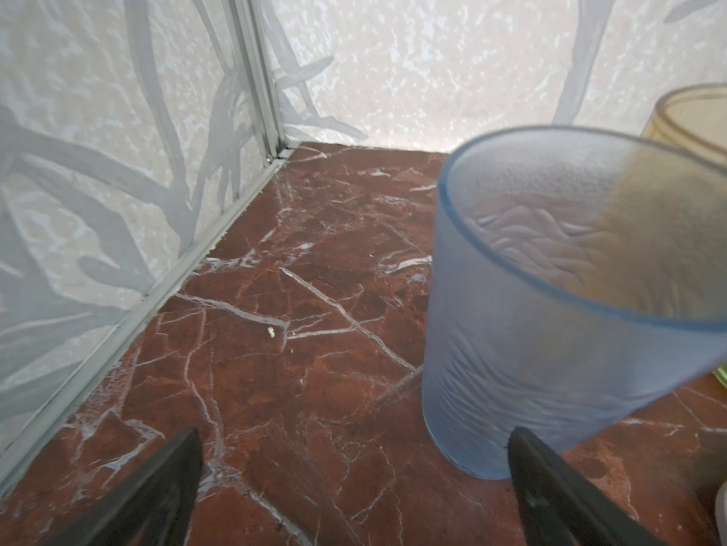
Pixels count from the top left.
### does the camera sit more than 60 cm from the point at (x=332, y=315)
No.

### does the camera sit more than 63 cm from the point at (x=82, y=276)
No.

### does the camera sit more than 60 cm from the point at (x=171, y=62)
No.

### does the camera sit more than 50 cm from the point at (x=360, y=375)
No.

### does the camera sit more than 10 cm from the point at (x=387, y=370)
Yes.

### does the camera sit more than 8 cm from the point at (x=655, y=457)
Yes.

